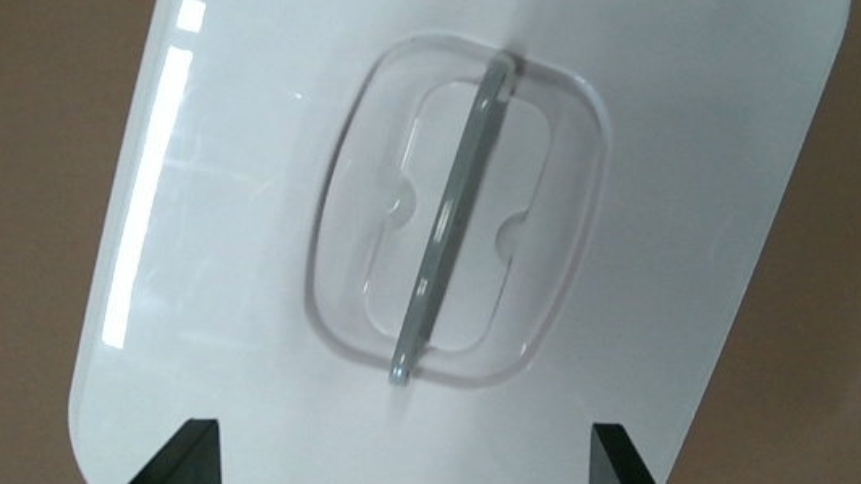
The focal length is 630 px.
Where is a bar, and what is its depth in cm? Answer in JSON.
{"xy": [452, 216], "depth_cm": 22.6}
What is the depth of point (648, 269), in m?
0.239
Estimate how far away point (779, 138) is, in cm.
23.2
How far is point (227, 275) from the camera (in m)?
0.227
